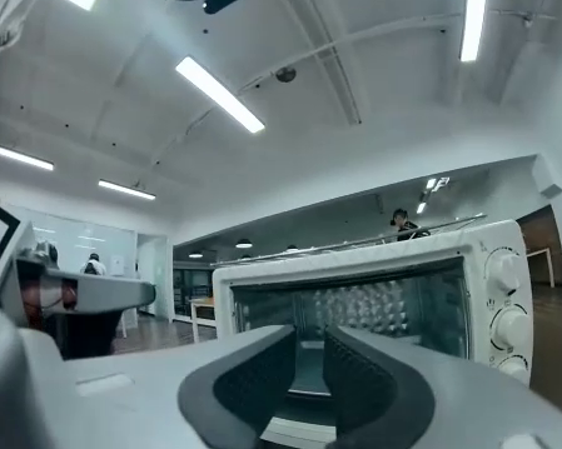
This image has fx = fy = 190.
| depth margin the oven located at x=406, y=292 over point x=265, y=272 | 0.10 meters |
| depth margin point x=228, y=243 over point x=227, y=96 | 2.90 meters |
| depth margin point x=363, y=208 over point x=248, y=199 | 0.59 meters |
| depth margin point x=359, y=114 over point x=333, y=317 | 2.14 meters |
| straight-line distance point x=333, y=317 to the oven located at x=406, y=292 | 0.18 meters |
| spatial distance point x=359, y=114 to point x=227, y=96 | 1.98 meters |
